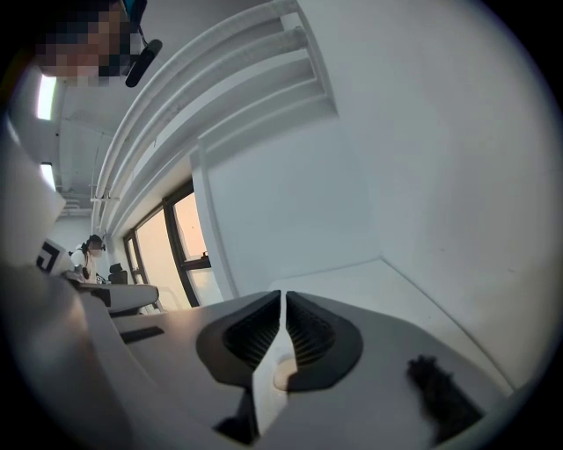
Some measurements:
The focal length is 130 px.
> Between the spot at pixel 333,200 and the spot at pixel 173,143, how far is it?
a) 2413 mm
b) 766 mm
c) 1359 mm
c)
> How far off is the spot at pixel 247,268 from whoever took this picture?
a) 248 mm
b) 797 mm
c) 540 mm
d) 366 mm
b)
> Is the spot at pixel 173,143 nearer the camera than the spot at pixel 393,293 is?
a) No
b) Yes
a)
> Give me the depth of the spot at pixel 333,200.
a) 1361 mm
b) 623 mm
b)
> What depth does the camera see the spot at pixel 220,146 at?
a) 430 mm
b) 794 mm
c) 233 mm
b)
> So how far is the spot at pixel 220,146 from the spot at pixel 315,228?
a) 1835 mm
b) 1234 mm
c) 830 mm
c)
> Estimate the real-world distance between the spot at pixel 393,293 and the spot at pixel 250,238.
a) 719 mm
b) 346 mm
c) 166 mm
a)
